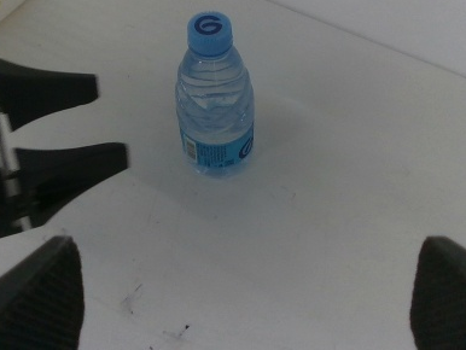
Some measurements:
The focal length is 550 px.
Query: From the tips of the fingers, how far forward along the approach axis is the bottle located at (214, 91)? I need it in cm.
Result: Roughly 29.0 cm.
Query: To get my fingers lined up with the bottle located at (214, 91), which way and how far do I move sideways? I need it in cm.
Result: 1.1 cm left to line up with the bottle located at (214, 91).
